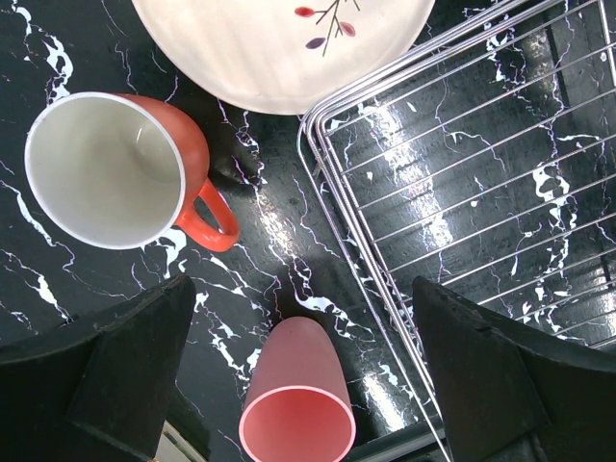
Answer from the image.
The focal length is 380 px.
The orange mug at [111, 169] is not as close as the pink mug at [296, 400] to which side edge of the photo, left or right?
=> right
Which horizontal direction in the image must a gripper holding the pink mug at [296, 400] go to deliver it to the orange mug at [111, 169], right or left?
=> left
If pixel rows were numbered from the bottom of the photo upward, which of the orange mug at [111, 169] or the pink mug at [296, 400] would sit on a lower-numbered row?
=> the pink mug
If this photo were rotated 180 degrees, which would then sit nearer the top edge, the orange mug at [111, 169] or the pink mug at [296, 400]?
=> the pink mug
